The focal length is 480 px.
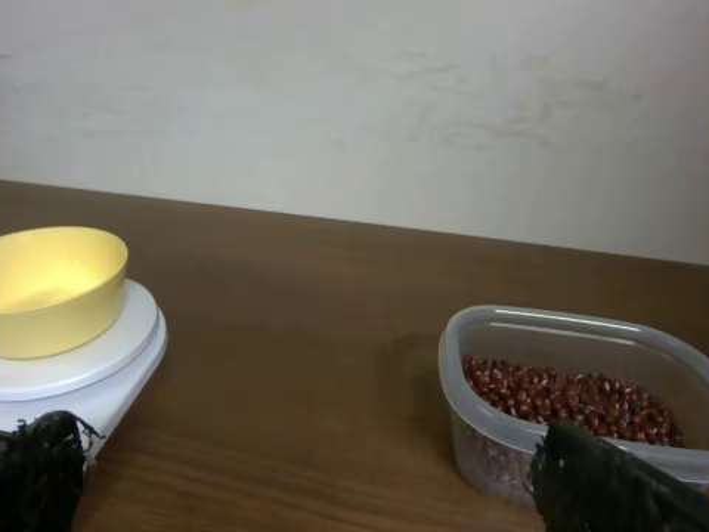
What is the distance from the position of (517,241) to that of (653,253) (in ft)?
0.521

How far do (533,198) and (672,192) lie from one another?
0.149 meters

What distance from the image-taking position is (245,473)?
0.932 ft

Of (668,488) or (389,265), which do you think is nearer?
(668,488)

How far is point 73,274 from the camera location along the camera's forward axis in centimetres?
36.5

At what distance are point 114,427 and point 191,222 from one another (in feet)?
1.129

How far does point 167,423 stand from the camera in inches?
12.18

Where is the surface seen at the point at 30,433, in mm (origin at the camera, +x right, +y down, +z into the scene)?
(-54, 28, 76)

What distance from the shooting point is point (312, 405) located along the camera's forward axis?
1.114 ft

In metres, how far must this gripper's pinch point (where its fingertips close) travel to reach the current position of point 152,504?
0.219

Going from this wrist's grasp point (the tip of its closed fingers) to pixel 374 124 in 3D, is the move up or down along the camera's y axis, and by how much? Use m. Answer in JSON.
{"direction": "up", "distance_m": 0.203}

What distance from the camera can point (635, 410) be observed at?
0.309 m

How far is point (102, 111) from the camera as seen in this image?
59.9cm

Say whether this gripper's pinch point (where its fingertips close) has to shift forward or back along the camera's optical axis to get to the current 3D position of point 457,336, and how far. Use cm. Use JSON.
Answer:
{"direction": "forward", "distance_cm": 20.9}

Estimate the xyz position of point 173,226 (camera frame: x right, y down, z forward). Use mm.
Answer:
(-223, -48, 573)

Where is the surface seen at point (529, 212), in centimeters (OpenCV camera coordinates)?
(21.2, -6.6, 60.3)

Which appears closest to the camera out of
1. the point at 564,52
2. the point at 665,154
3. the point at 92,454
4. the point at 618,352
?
the point at 92,454

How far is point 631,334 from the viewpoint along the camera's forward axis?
328mm

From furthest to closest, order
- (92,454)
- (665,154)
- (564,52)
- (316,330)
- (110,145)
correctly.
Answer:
(110,145) > (665,154) > (564,52) > (316,330) > (92,454)

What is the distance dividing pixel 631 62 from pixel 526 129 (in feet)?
0.380

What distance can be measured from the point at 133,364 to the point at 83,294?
0.210ft

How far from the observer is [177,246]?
1.745 ft

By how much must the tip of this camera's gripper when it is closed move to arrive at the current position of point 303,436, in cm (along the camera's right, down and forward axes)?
(-2.6, 7.7, 21.9)

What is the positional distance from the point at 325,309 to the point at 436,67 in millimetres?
300

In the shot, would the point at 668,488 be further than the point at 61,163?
No

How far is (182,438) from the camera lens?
0.300 m

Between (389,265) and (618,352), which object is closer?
(618,352)
